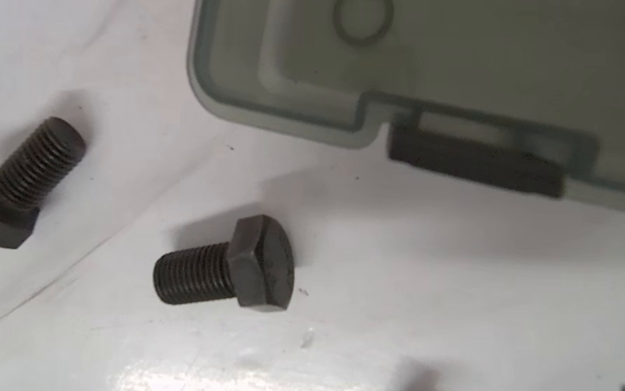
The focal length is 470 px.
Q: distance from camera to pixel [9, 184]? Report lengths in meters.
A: 0.137 meters
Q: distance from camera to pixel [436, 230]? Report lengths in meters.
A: 0.140 meters
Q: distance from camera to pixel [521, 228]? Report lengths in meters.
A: 0.137 meters
